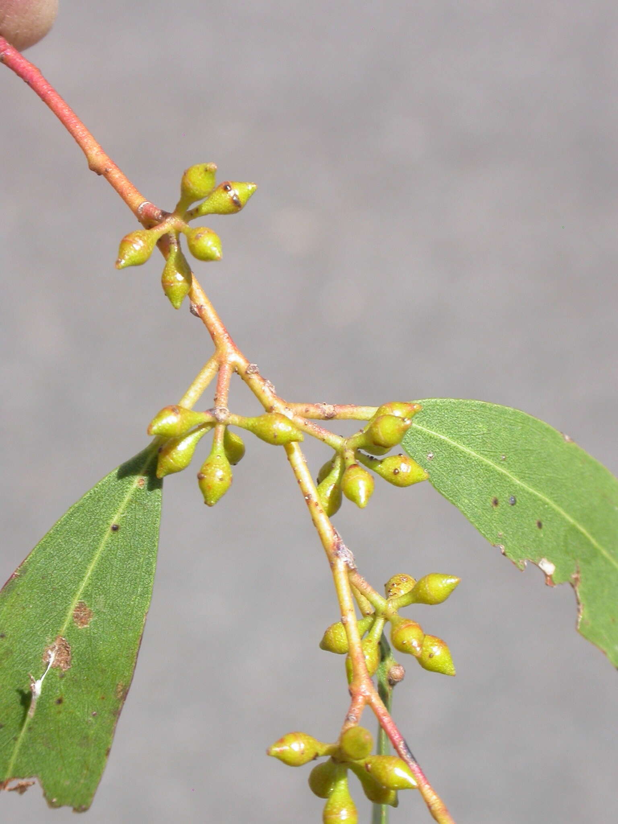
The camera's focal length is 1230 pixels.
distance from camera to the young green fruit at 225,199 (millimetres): 146
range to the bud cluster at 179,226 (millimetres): 149
